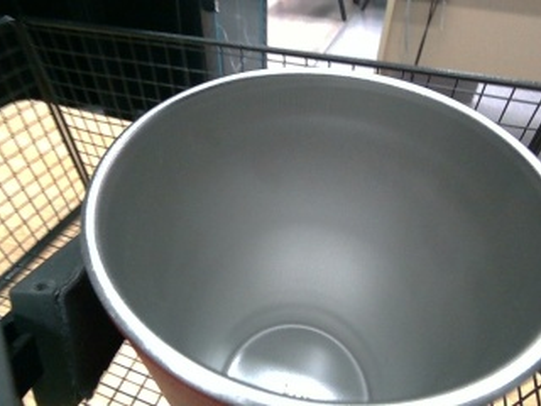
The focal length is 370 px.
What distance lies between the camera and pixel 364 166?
0.12 metres

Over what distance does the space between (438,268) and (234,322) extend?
73 mm

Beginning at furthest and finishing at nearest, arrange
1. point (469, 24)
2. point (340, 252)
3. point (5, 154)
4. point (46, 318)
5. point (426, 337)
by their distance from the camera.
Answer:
point (469, 24), point (5, 154), point (340, 252), point (426, 337), point (46, 318)

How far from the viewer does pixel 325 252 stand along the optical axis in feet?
0.45

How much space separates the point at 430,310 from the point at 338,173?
0.05 m

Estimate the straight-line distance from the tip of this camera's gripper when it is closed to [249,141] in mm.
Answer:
32

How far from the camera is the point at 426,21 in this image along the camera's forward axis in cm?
128.2

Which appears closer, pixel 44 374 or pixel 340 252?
pixel 44 374

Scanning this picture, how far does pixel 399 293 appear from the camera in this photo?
0.383 ft

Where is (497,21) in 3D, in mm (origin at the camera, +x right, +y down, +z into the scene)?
(770, -616, 1223)

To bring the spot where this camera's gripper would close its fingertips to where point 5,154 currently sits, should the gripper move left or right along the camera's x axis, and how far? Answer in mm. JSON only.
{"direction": "left", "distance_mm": 319}

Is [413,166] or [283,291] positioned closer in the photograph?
[413,166]

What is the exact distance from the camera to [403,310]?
0.11m

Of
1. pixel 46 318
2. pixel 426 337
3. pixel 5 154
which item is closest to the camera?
pixel 46 318

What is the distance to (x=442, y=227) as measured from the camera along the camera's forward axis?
0.322 ft

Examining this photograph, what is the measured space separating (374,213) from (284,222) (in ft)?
0.11

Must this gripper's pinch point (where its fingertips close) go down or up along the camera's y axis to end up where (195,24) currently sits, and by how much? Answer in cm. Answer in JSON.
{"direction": "up", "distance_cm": 64.1}

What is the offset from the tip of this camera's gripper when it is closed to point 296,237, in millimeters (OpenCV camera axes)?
(-1, 5, 26)

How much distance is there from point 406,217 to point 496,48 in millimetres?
1491

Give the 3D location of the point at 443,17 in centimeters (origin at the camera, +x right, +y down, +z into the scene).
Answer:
(60.5, -64.6, 126.4)

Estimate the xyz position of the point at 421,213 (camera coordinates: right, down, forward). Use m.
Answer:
(0.044, 0.003, 0.105)

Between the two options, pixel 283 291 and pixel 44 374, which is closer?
pixel 44 374

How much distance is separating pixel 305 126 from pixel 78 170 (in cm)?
28.7

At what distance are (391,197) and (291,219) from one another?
0.04m

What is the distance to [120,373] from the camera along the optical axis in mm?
230

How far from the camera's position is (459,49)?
131.1 centimetres

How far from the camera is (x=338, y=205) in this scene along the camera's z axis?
12.9 centimetres
